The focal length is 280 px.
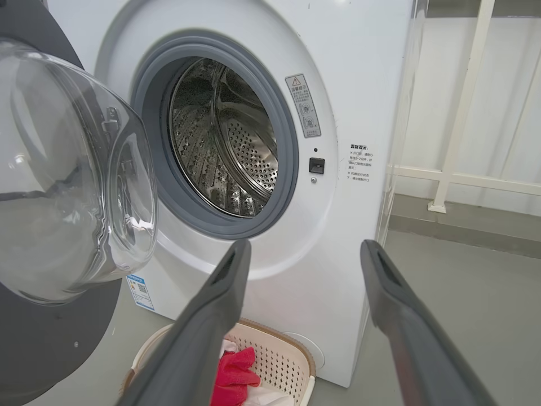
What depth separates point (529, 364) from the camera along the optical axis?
1.772 feet

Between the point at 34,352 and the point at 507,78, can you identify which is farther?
the point at 507,78

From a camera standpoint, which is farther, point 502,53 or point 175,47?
point 502,53

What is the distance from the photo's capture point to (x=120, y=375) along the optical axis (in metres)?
0.588

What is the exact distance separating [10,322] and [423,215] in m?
1.148

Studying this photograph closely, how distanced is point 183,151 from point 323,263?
38.3cm

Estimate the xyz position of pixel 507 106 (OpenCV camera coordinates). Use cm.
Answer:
(84.7, -34.6, 89.9)

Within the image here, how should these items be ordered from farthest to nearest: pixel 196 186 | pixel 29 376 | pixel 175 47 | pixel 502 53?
1. pixel 502 53
2. pixel 196 186
3. pixel 175 47
4. pixel 29 376

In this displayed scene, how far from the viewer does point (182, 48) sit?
404mm

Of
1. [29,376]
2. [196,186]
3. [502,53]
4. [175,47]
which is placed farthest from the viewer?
[502,53]

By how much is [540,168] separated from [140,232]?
1307 millimetres

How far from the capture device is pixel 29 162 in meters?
0.263

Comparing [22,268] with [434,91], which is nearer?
[22,268]

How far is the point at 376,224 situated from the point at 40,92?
1.302ft

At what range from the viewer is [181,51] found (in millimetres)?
406

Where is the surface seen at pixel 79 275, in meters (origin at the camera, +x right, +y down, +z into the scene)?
(-0.212, 0.080, 0.318)

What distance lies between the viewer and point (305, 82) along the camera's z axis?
13.65 inches

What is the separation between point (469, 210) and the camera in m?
1.096

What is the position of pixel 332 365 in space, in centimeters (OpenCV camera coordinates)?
(11.2, 29.8, 49.5)

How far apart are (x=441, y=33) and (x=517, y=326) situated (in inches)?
37.28

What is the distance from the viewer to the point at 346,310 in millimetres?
435

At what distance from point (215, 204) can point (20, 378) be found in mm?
410

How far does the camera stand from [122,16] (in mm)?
416
